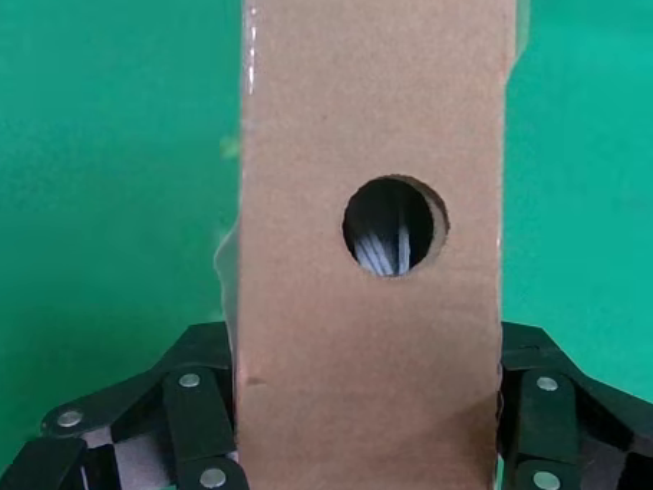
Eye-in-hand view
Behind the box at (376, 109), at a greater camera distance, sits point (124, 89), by 30.7 cm.
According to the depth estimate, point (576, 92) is 42.0 cm from the camera.
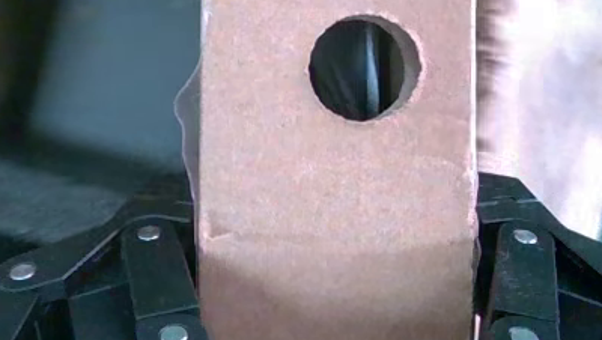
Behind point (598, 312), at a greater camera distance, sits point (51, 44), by 36.8 cm.
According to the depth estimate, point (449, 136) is 11.7 cm from the camera.
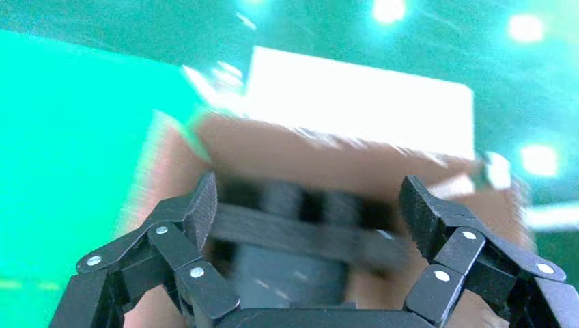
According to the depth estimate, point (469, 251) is 9.1 cm from the camera.
